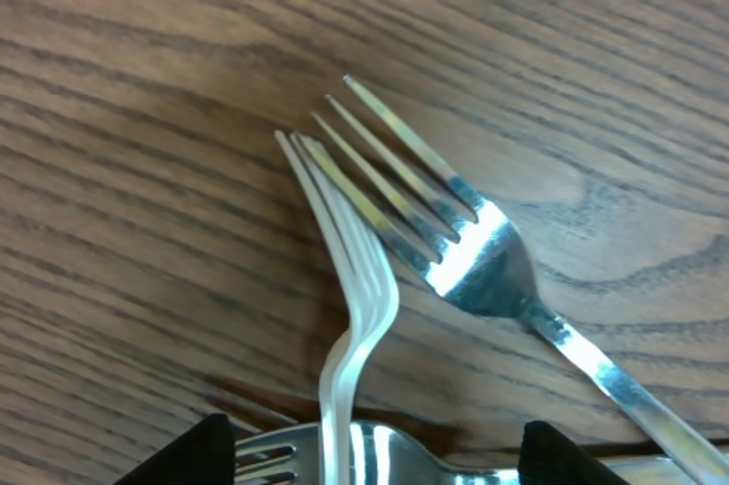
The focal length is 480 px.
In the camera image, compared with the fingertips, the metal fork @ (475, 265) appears higher.
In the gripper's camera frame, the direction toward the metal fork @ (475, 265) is up.
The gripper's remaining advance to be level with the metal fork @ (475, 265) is 0.038 m.
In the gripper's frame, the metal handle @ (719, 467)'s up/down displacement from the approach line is 0.029 m down.
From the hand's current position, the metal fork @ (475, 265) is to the right.
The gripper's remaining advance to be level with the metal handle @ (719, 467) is 0.017 m.
